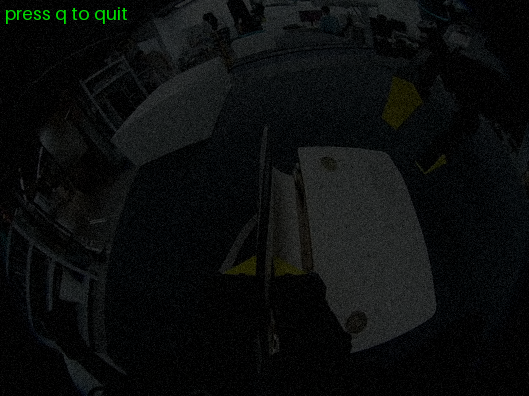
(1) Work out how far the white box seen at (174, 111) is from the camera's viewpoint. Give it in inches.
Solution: 13.5in.
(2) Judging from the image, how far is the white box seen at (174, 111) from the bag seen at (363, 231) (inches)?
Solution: 17.1in.
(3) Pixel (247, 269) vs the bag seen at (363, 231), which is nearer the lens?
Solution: Pixel (247, 269).
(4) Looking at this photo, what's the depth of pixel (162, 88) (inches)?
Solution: 18.6in.
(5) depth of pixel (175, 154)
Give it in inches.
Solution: 16.8in.
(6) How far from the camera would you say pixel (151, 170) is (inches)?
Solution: 16.9in.
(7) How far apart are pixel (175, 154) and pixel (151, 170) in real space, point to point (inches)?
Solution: 3.6in.
